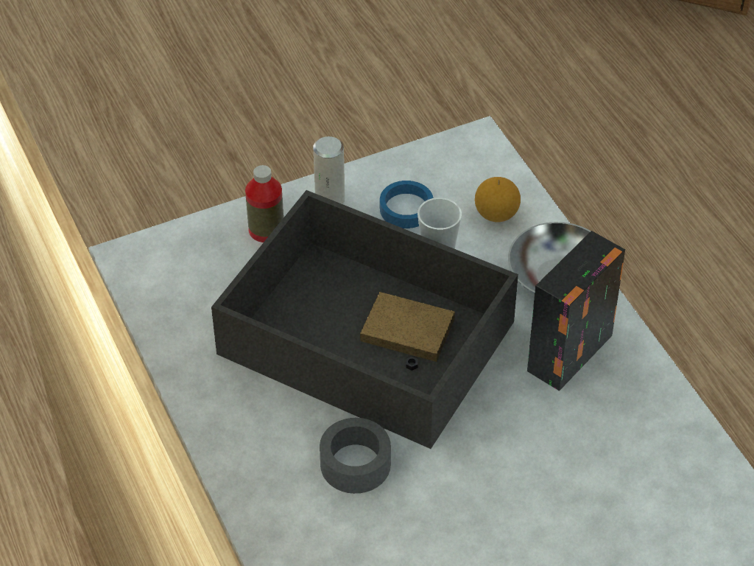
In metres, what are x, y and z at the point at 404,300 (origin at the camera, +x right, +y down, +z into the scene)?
(0.046, 0.029, 2.910)

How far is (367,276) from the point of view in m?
2.975

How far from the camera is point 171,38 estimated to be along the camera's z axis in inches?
178.63

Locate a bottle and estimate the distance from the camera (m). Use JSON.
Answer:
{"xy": [263, 203], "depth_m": 2.960}

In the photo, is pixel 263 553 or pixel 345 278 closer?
pixel 263 553

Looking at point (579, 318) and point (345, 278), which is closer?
point (579, 318)

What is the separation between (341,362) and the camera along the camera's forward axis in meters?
2.699

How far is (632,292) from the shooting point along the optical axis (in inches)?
155.37

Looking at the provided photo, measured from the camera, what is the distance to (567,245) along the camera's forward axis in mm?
3006

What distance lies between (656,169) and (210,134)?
1097 millimetres

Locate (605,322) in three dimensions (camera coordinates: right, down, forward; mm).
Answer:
(373, 64, 2828)

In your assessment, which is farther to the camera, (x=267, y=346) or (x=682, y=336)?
(x=682, y=336)

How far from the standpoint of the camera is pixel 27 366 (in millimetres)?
3809

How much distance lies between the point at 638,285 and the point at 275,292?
4.167ft

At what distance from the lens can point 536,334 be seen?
9.052 feet

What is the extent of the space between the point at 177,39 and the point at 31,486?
1.427m

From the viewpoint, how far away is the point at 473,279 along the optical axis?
2.871 meters

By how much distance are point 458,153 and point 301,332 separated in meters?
0.510
